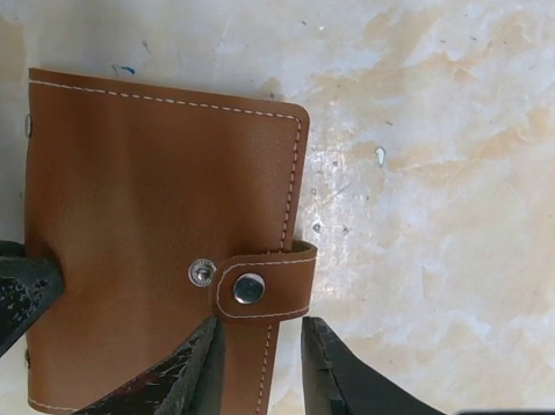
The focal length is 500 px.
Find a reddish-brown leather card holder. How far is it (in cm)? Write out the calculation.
Position in the image: (163, 186)
Endpoints: (25, 240), (315, 258)
Size in pixels = √((315 − 25)² + (258 − 240)²) = 291 px
Physical size ≈ 8.8 cm
Distance = focal length × physical size ÷ size in pixels = 500 × 8.8 ÷ 291 = 15.1 cm
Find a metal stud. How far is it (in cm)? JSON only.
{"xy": [247, 288], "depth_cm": 15.5}
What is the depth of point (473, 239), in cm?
18.2
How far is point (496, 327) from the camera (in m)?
0.194
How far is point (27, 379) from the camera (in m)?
0.167
